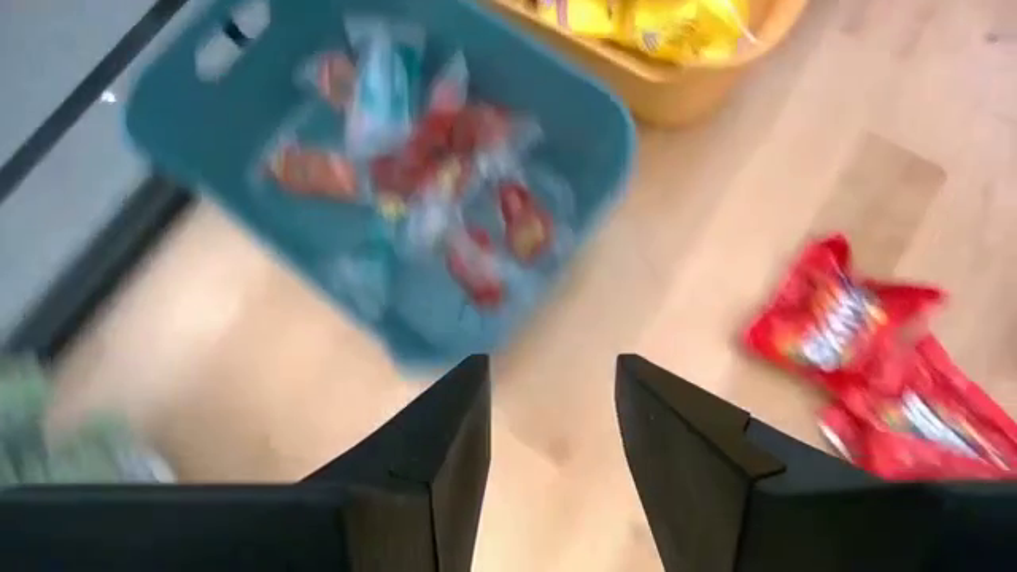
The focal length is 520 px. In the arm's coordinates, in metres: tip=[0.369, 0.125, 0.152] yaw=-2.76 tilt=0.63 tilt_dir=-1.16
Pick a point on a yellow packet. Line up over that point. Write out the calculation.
Yellow packet: at (684, 30)
Where the gripper would land: (540, 414)
Offset right in the picture ~ 0.079 m
Offset up in the picture ~ 0.198 m
Picture right, in the arm's axes = (cos(yaw), sin(yaw)) = (cos(-2.76), sin(-2.76)) = (-0.928, -0.372)
Picture up, in the arm's axes = (-sin(yaw), cos(yaw)) = (0.372, -0.928)
Move = offset right * picture right + offset up * picture up = 0.079 * (-0.928, -0.372) + 0.198 * (0.372, -0.928) = (0.000, -0.213) m
New position = tip + move = (0.369, 0.125) + (0.000, -0.213) = (0.369, -0.088) m
Length of the move = sqrt(0.000**2 + (-0.213)**2) = 0.213 m
Lined up already (within 0.02 m)? 0.213 >= 0.02, so no
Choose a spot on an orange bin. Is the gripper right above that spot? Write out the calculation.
Orange bin: at (672, 94)
Where the gripper would land: (540, 414)
Offset right in the picture ~ 0.068 m
Offset up in the picture ~ 0.153 m
Picture right, in the arm's axes = (cos(yaw), sin(yaw)) = (cos(-2.76), sin(-2.76)) = (-0.928, -0.372)
Picture up, in the arm's axes = (-sin(yaw), cos(yaw)) = (0.372, -0.928)
Move = offset right * picture right + offset up * picture up = 0.068 * (-0.928, -0.372) + 0.153 * (0.372, -0.928) = (-0.006, -0.167) m
New position = tip + move = (0.369, 0.125) + (-0.006, -0.167) = (0.363, -0.042) m
Length of the move = sqrt((-0.006)**2 + (-0.167)**2) = 0.167 m
Lined up (within 0.02 m)? 0.167 >= 0.02, so no
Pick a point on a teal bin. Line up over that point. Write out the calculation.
Teal bin: at (202, 121)
Where the gripper would land: (540, 414)
Offset right in the picture ~ -0.166 m
Offset up in the picture ~ 0.140 m
Picture right, in the arm's axes = (cos(yaw), sin(yaw)) = (cos(-2.76), sin(-2.76)) = (-0.928, -0.372)
Picture up, in the arm's axes = (-sin(yaw), cos(yaw)) = (0.372, -0.928)
Move = offset right * picture right + offset up * picture up = -0.166 * (-0.928, -0.372) + 0.140 * (0.372, -0.928) = (0.206, -0.068) m
New position = tip + move = (0.369, 0.125) + (0.206, -0.068) = (0.575, 0.057) m
Length of the move = sqrt(0.206**2 + (-0.068)**2) = 0.217 m
Lined up already (within 0.02 m)? 0.217 >= 0.02, so no
